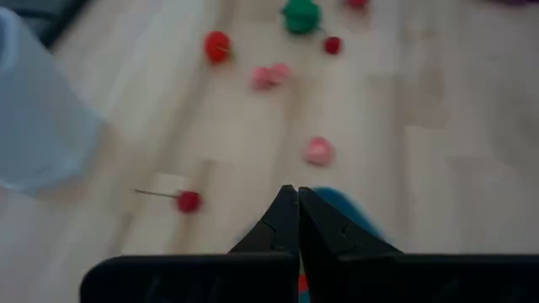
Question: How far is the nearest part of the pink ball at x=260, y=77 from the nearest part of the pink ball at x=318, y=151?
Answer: 9.7 centimeters

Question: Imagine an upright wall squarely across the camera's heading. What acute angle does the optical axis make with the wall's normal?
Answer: 61°

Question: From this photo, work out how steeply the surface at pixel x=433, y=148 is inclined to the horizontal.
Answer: 0°

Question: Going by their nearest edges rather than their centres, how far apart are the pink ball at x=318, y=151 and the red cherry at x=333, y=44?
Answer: 14.4 centimeters

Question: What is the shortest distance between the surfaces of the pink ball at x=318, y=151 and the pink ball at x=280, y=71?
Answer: 9.3 centimeters

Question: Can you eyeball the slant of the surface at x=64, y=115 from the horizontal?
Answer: 79°

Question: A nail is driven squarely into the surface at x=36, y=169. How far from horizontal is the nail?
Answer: 3°

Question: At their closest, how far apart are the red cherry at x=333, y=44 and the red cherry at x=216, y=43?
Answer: 12.9 centimeters

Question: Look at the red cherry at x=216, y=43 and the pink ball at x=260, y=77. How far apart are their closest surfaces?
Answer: 4.8 centimeters

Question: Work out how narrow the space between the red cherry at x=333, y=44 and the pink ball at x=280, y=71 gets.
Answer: 6.5 centimeters

